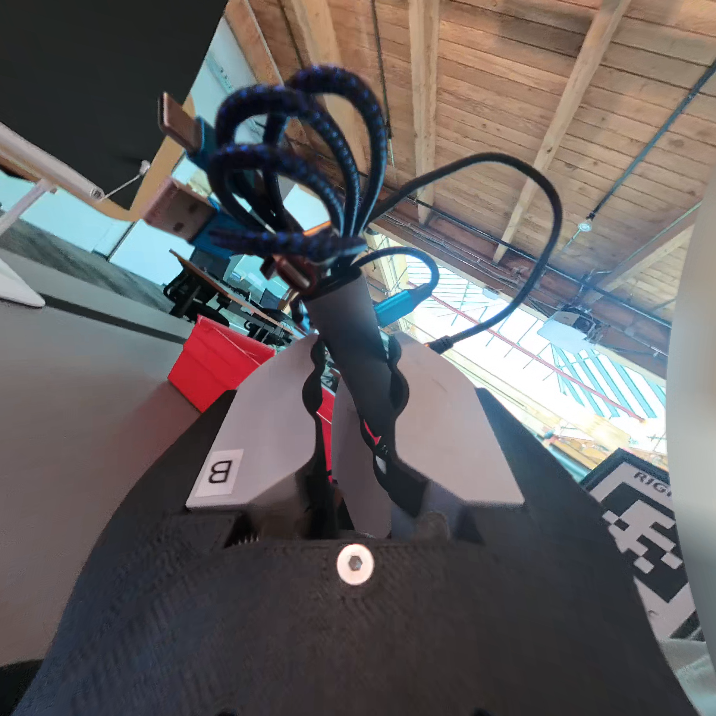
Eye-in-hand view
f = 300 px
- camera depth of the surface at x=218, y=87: 415 cm
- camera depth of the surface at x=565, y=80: 220 cm
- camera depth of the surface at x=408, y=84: 303 cm
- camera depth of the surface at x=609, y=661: 4 cm
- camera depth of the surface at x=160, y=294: 447 cm
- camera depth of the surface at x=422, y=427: 8 cm
